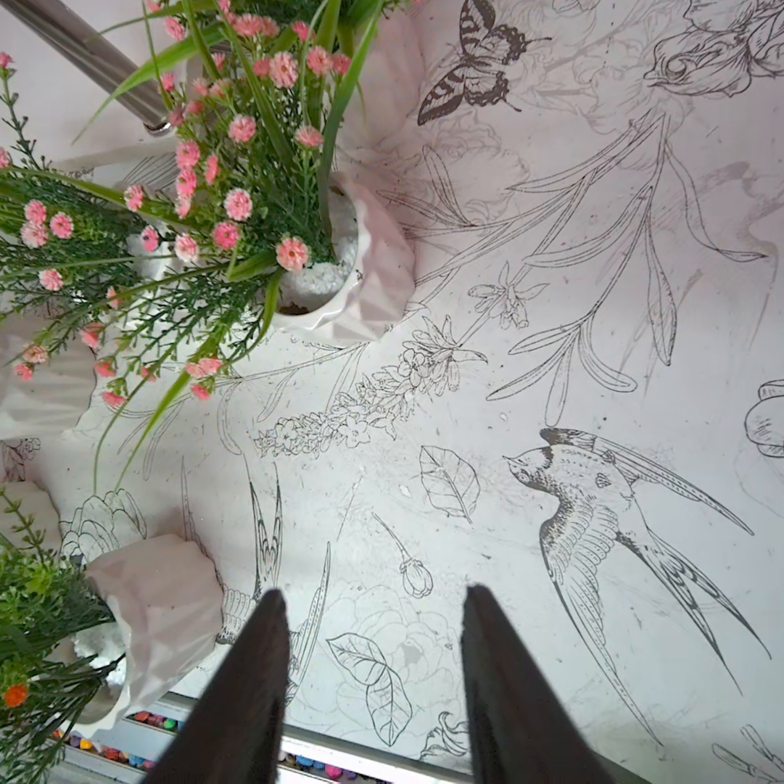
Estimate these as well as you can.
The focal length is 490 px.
the white pot @ 359,314 offset from gripper (L/R) ... 0.010 meters to the left
approach-axis distance from fingertips to the white pot @ 359,314 ... 0.187 meters
fingers-to-pink plant @ 291,253 vertical offset, tool frame ... 0.036 meters up
end effector lateral offset to the pink plant @ 291,253 ... 0.030 meters to the left
